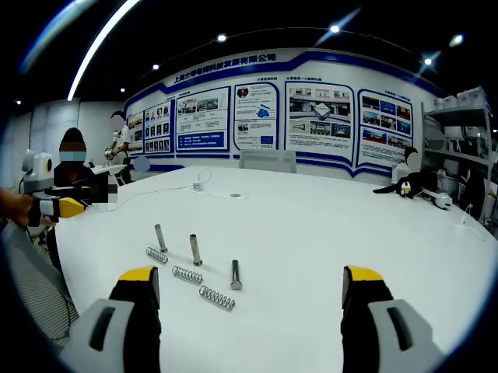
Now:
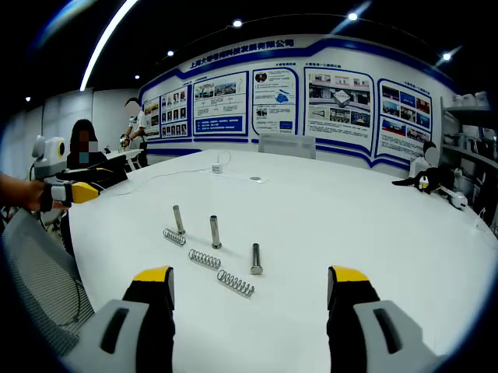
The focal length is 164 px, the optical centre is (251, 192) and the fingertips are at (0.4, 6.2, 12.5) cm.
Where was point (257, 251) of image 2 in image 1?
[236, 267]
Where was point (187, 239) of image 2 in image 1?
[169, 257]
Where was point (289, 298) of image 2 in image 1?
[270, 310]
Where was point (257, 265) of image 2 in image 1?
[237, 280]
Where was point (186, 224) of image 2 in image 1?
[168, 242]
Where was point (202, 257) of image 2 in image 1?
[185, 273]
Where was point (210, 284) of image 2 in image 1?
[193, 299]
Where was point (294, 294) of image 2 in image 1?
[275, 306]
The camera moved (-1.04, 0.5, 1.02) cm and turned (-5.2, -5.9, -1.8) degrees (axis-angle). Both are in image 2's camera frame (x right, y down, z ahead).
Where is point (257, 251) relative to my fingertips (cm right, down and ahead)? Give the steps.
Same point in image 1: (236, 267)
Lens distortion: small
Without the rotation = (236, 267) rotated by (5.2, 5.9, 1.8) degrees = (251, 249)
Shift in x = 251 - 257 = -6 px, too small to triangulate
Depth ≈ 23.9 cm
Right of the camera ≈ 0.9 cm
Down from the camera ≈ 9.0 cm
Offset = (right, down, depth) - fingertips = (0.9, 9.0, 23.9) - (0.4, 6.2, 12.5) = (0.5, 2.8, 11.4) cm
Is that point where the fingertips would close? no
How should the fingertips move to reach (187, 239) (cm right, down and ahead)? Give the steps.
Same point in image 1: (169, 257)
Lens distortion: too large to triangulate
Depth ≈ 27.7 cm
Right of the camera ≈ -11.9 cm
Down from the camera ≈ 8.7 cm
Offset = (right, down, depth) - fingertips = (-11.9, 8.7, 27.7) - (0.4, 6.2, 12.5) = (-12.3, 2.5, 15.2) cm
Is that point where the fingertips would close? no
